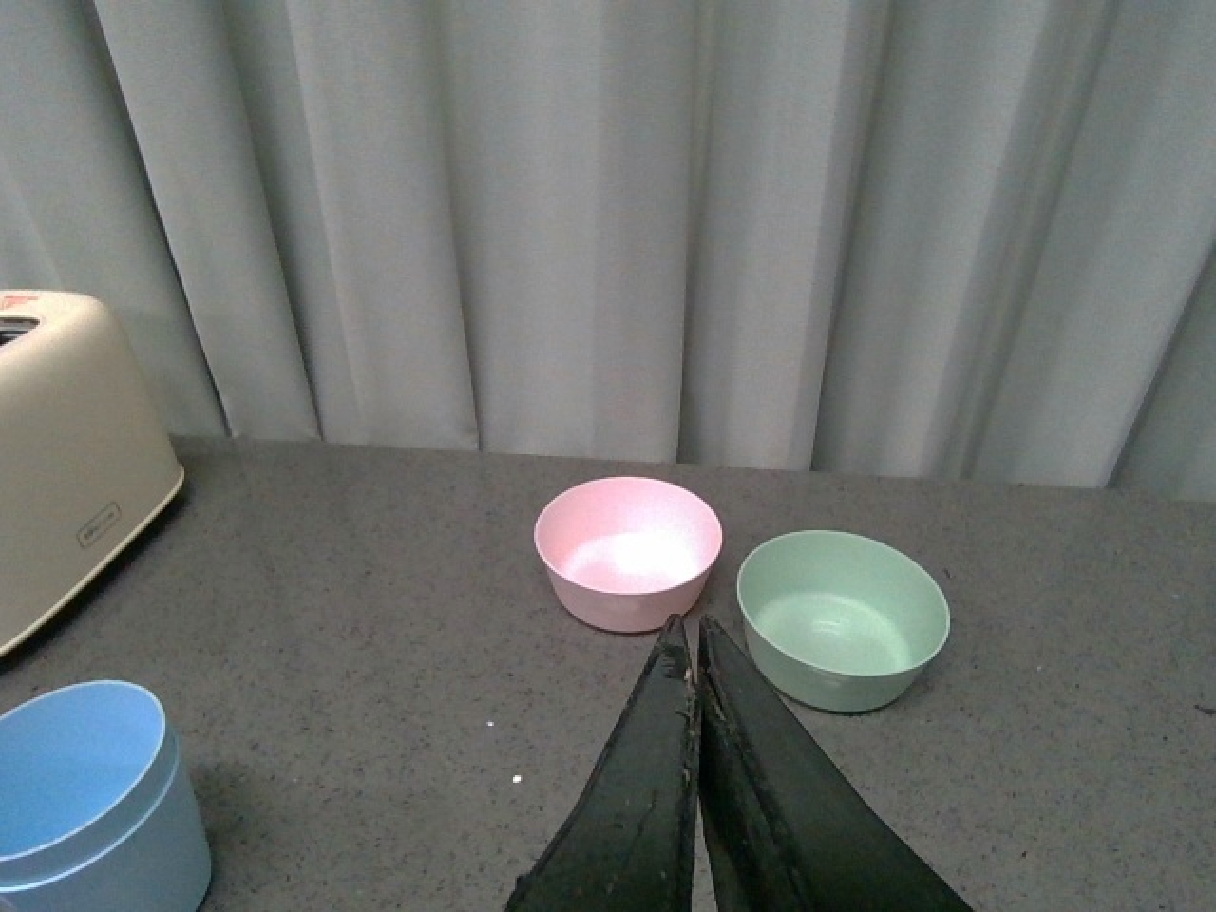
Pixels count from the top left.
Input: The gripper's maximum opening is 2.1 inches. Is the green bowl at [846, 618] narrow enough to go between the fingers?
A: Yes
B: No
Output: B
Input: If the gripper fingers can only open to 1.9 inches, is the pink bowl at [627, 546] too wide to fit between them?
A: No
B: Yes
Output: B
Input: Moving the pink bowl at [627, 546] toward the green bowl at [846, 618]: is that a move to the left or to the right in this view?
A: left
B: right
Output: B
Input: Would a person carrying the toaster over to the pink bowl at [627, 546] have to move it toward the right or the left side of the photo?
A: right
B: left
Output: A
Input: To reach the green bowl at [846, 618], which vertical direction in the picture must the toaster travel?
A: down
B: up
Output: A
